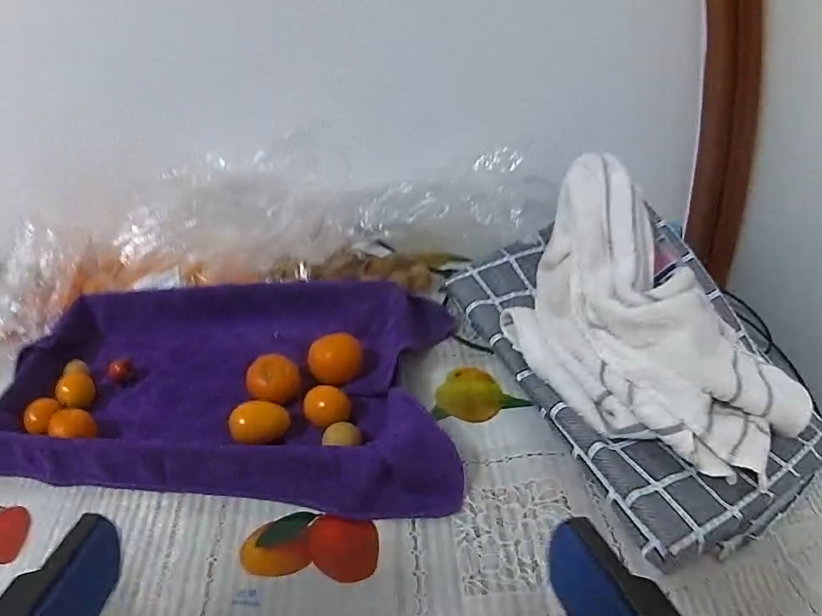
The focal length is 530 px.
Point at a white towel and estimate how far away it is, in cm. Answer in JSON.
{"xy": [639, 358], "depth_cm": 30.4}
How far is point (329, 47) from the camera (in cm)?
46.4
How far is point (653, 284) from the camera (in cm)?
32.7
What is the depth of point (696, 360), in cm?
28.6
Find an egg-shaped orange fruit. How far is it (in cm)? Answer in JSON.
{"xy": [37, 411], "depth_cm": 37.5}
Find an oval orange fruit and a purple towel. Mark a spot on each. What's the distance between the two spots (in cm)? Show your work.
Oval orange fruit: pixel (256, 423), depth ≈ 35.5 cm
Purple towel: pixel (189, 342), depth ≈ 47.7 cm
Gap in the image plane ≈ 10.3 cm
Depth gap = 47.7 - 35.5 = 12.2 cm
Total distance = √(gap in the image plane² + depth gap²) = √(10.3² + 12.2²) = 16.0 cm
